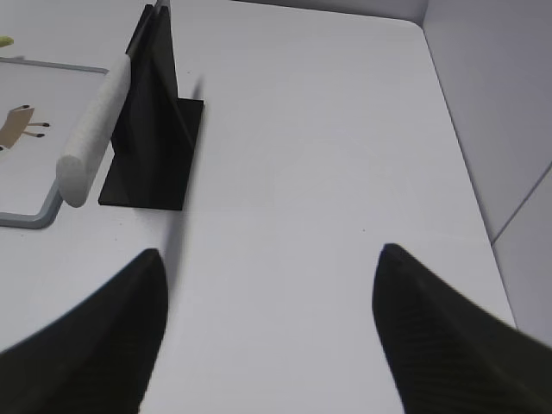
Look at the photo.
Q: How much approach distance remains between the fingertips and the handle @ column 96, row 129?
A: 162 mm
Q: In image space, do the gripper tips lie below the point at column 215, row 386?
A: No
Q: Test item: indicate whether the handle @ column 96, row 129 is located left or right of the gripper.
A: Left
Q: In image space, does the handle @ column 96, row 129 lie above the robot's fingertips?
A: Yes
